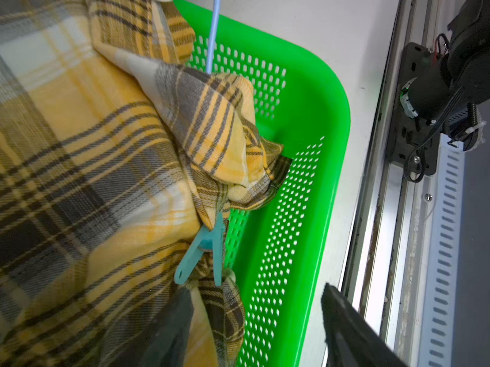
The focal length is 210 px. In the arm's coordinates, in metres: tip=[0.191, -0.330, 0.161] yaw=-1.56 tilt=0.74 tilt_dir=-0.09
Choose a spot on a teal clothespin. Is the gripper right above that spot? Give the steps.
Teal clothespin: pixel (208, 241)
Going straight down, the gripper lands at: (248, 263)
Offset right in the image ≈ -0.032 m
Offset up in the image ≈ 0.023 m
Image right, in the arm's axes = (cos(yaw), sin(yaw)) = (cos(-1.56), sin(-1.56)) = (0.011, -1.000)
Image up, in the arm's axes = (-sin(yaw), cos(yaw)) = (1.000, 0.011)
Move = offset right * image right + offset up * image up = -0.032 * (0.011, -1.000) + 0.023 * (1.000, 0.011) = (0.023, 0.032) m
Goal = tip + move = (0.191, -0.330) + (0.023, 0.032) = (0.214, -0.298) m
Length of the move = sqrt(0.023^2 + 0.032^2) = 0.039 m
Lined up (within 0.02 m)? 0.039 >= 0.02, so no
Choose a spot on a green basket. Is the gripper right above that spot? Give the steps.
Green basket: pixel (299, 96)
Going straight down, the gripper lands at: (248, 263)
Offset right in the image ≈ 0.049 m
Offset up in the image ≈ 0.156 m
Image right, in the arm's axes = (cos(yaw), sin(yaw)) = (cos(-1.56), sin(-1.56)) = (0.011, -1.000)
Image up, in the arm's axes = (-sin(yaw), cos(yaw)) = (1.000, 0.011)
Move = offset right * image right + offset up * image up = 0.049 * (0.011, -1.000) + 0.156 * (1.000, 0.011) = (0.157, -0.047) m
Goal = tip + move = (0.191, -0.330) + (0.157, -0.047) = (0.348, -0.377) m
Length of the move = sqrt(0.157^2 + (-0.047)^2) = 0.164 m
Lined up (within 0.02 m)? 0.164 >= 0.02, so no
